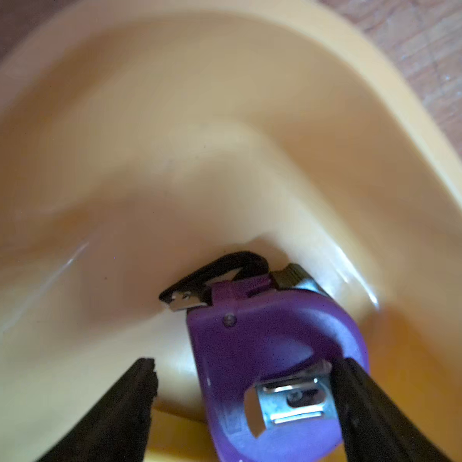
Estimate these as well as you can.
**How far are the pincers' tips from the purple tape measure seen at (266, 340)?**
0.7 inches.

